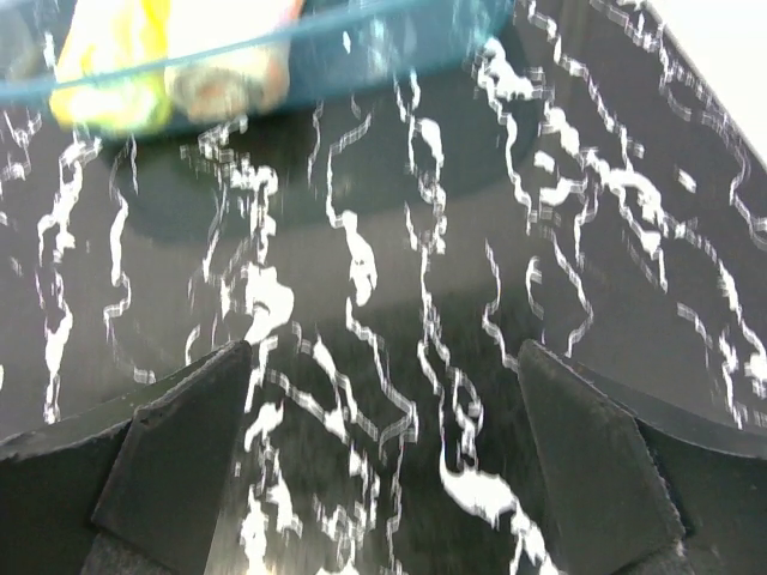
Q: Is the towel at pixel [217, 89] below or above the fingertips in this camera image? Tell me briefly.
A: The towel at pixel [217, 89] appears above the fingertips in the camera image.
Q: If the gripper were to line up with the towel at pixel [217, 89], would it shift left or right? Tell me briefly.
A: Left.
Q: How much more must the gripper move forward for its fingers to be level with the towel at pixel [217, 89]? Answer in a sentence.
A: That'd be 0.176 meters.
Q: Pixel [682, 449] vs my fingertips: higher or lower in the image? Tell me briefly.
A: In the image, pixel [682, 449] appears lower than the fingertips.
